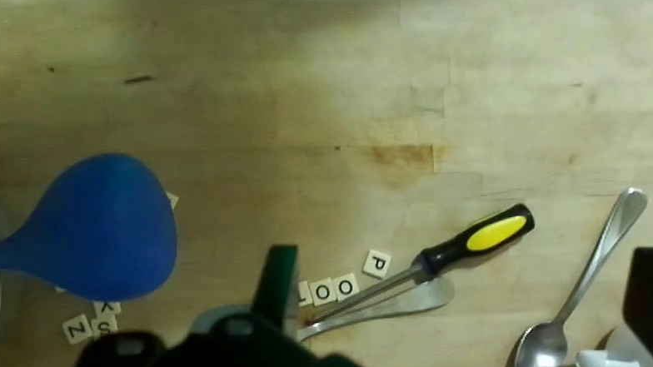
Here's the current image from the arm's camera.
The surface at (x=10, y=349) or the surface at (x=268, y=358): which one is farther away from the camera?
The surface at (x=10, y=349).
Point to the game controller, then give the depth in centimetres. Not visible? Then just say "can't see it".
can't see it
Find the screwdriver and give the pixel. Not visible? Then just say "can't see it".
(x=431, y=262)
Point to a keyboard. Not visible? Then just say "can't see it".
can't see it
